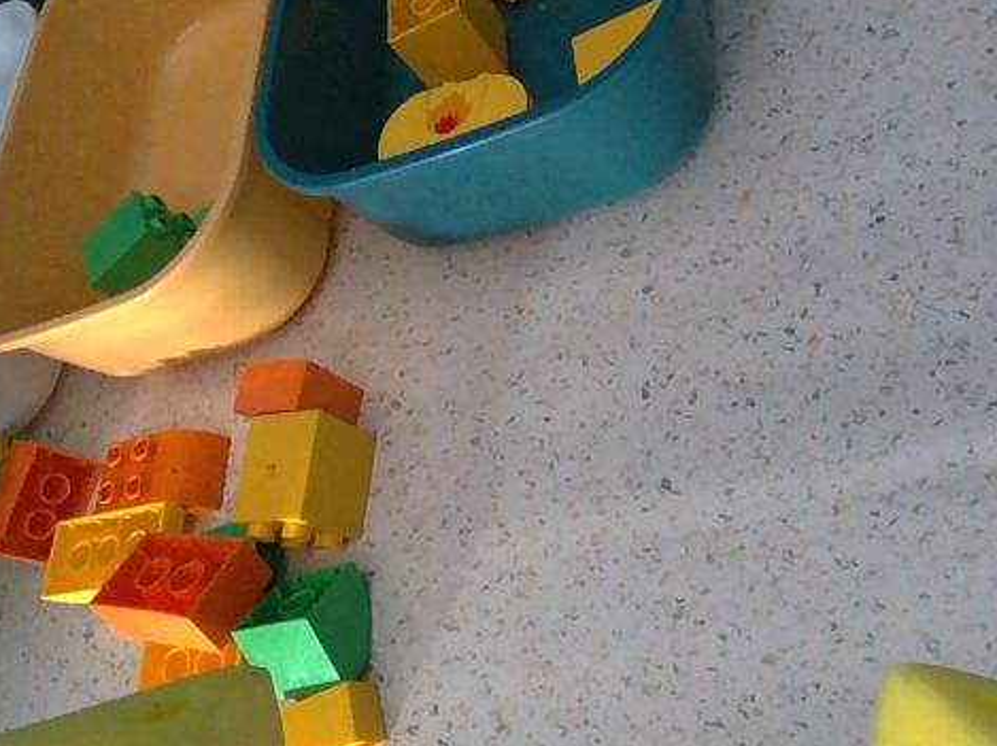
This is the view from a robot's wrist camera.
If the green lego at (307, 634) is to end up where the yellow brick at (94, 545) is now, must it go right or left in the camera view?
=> left
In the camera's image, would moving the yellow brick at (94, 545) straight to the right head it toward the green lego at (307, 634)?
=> yes
